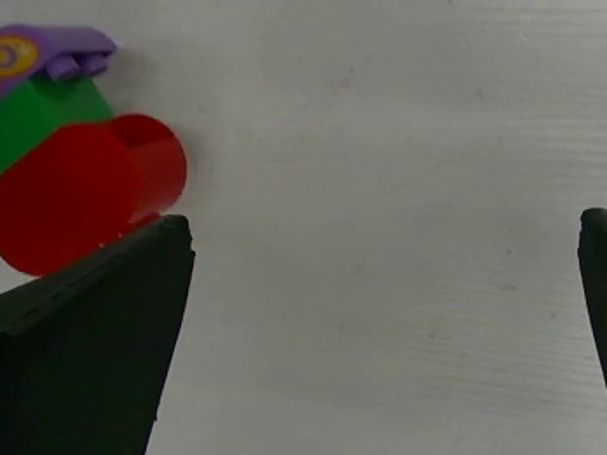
To be level with the green brick, the gripper must still advance 6.8 cm.
Compared with the jaws, the green brick is off to the left.
